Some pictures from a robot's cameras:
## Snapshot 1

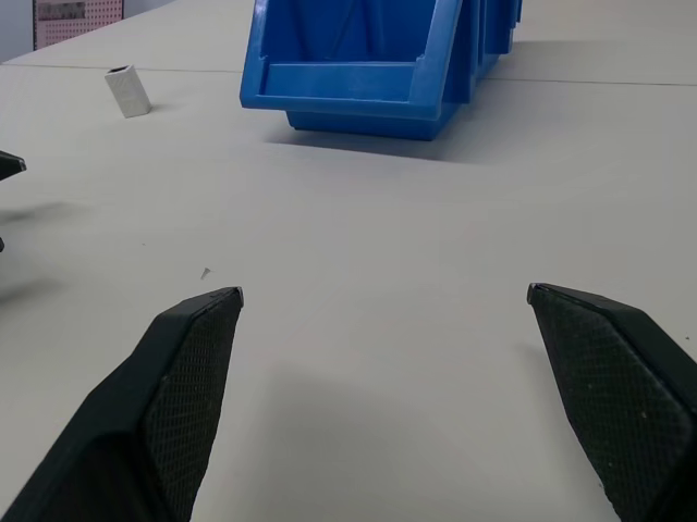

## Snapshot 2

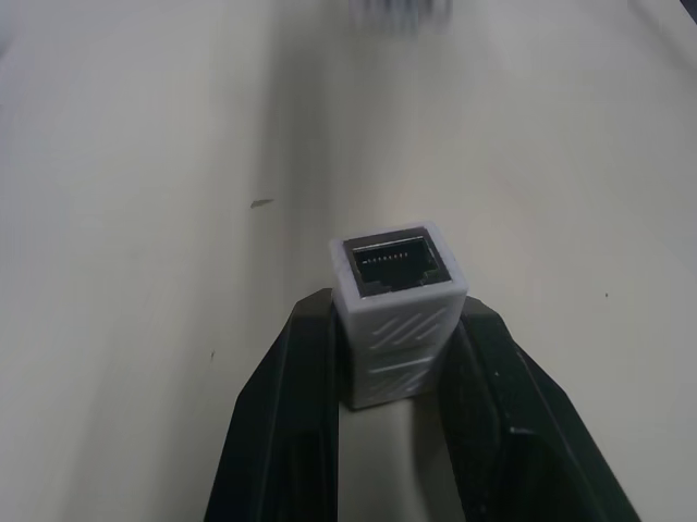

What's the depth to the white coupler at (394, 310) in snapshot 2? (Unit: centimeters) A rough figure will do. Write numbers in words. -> seven centimetres
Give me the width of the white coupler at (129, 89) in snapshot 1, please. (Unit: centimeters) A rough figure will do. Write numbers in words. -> two centimetres
